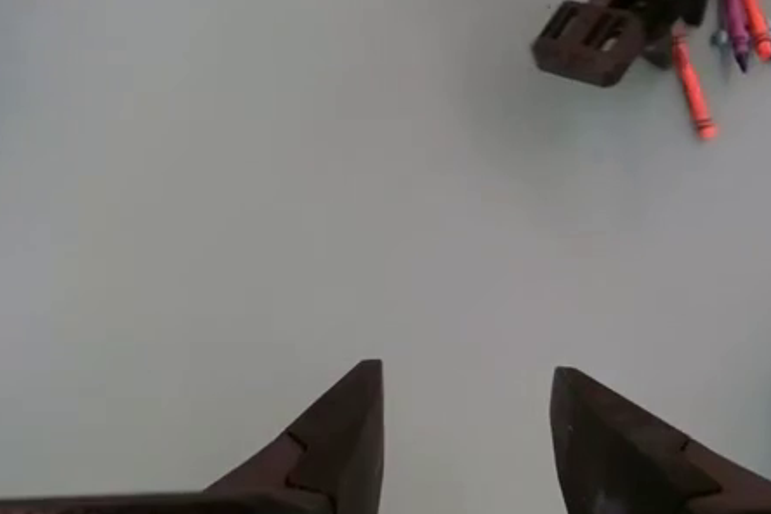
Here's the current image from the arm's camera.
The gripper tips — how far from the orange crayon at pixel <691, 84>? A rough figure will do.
Looks like 36 centimetres.
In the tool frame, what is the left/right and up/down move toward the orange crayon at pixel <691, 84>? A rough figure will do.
Move the gripper 18 centimetres right and 6 centimetres up.
